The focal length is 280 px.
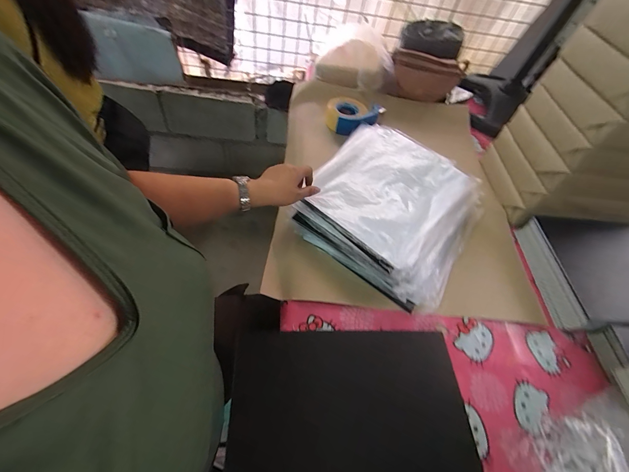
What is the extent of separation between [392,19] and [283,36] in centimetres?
39.9

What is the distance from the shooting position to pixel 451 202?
0.664 meters

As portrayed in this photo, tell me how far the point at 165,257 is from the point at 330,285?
369 millimetres

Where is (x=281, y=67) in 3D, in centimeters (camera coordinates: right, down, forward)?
(-13.5, -68.6, 115.6)

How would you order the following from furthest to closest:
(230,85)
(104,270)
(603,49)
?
(230,85), (603,49), (104,270)

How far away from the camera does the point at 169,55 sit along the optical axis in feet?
3.522

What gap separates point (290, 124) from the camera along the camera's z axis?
0.928m

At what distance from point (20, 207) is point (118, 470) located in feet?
0.550

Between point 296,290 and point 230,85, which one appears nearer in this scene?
point 296,290

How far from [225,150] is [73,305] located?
134.9 cm

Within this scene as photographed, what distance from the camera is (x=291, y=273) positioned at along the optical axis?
0.594 meters

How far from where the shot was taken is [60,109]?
0.229m

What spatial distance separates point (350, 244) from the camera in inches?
22.63

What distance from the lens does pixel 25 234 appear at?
0.171 metres

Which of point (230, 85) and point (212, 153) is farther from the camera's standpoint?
point (212, 153)

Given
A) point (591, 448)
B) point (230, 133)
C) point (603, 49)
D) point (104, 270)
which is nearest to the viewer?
point (104, 270)

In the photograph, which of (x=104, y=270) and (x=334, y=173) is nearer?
(x=104, y=270)

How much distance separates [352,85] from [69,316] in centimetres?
99.0

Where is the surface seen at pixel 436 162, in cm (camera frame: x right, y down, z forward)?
(32.2, -19.3, 75.0)

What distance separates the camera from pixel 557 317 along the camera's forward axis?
1.983 feet

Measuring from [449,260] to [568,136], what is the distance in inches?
13.97

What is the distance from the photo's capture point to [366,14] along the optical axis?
1.024 metres

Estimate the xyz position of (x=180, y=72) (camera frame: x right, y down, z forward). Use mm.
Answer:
(-542, -662, 1151)
